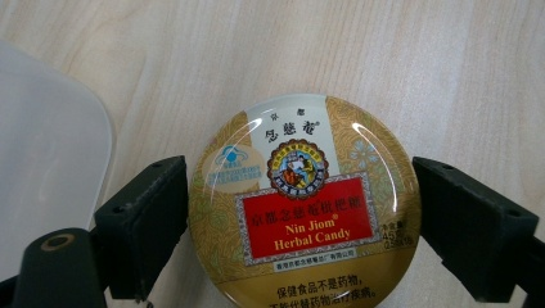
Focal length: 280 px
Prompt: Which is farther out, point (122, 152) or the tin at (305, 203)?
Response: Point (122, 152).

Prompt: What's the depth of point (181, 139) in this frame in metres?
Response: 0.110 m.

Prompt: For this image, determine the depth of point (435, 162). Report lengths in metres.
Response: 0.085 m.

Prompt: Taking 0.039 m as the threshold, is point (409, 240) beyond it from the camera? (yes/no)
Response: Yes.

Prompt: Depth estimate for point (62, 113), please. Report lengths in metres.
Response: 0.112 m.

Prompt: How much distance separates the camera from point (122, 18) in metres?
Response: 0.115 m.

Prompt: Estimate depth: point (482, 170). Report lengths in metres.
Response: 0.108 m.

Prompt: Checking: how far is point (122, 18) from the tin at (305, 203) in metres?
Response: 0.106 m.

